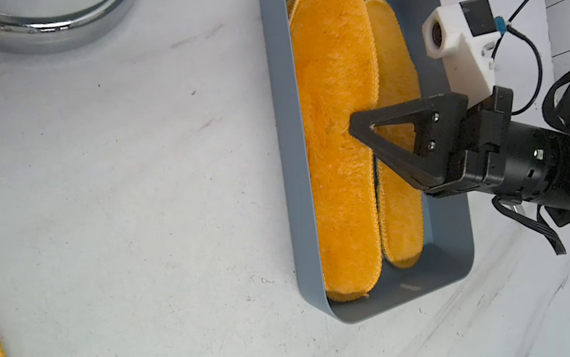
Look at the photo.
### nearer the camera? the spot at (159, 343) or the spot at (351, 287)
The closer one is the spot at (159, 343).

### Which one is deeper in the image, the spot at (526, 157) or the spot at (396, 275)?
The spot at (396, 275), it's more distant.

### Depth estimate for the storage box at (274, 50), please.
I'd say 0.293 m.

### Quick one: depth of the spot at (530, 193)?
Its depth is about 0.264 m.

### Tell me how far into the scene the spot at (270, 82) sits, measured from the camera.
I'd estimate 0.302 m.

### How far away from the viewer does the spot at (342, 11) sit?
Its depth is about 0.288 m.

